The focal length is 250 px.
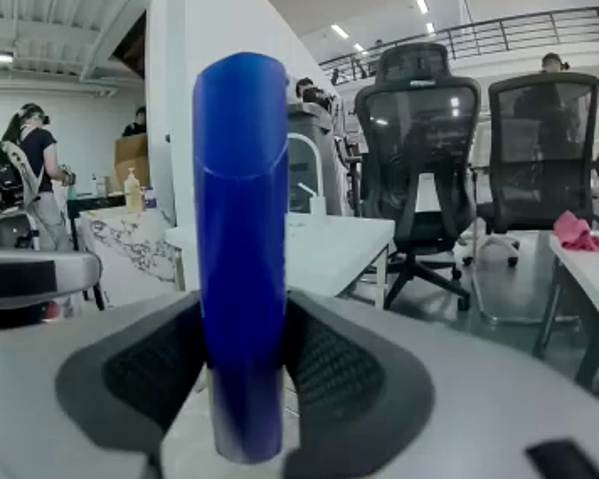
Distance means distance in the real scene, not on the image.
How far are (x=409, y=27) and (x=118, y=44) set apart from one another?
243.55 inches

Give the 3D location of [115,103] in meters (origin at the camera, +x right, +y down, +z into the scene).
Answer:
(-3.309, -2.344, 3.351)

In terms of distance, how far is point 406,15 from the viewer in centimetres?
441.9

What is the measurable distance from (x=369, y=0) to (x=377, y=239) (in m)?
6.358

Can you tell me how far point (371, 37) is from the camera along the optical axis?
4.945 meters

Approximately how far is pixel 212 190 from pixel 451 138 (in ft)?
3.790

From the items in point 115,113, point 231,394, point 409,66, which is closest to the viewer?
point 231,394

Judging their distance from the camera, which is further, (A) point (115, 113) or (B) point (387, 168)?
(A) point (115, 113)

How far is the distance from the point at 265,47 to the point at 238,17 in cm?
56.4

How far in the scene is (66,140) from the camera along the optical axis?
9.280ft

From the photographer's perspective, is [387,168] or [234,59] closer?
[234,59]

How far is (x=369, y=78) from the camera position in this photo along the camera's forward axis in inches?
222.27

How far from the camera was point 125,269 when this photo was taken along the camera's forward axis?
1252mm

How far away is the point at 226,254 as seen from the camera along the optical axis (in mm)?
83

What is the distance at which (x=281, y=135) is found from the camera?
82 millimetres

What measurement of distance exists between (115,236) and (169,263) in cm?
37.7

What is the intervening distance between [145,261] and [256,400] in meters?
1.505

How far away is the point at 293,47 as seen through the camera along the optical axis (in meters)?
3.256

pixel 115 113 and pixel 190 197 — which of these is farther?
pixel 115 113

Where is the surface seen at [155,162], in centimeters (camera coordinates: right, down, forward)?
(-119.0, -60.6, 181.7)

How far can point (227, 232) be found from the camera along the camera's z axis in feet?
0.265

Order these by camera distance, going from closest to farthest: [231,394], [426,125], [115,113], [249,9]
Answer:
[231,394] < [426,125] < [249,9] < [115,113]

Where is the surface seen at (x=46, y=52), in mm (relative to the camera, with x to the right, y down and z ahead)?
(-3702, -2566, 1888)
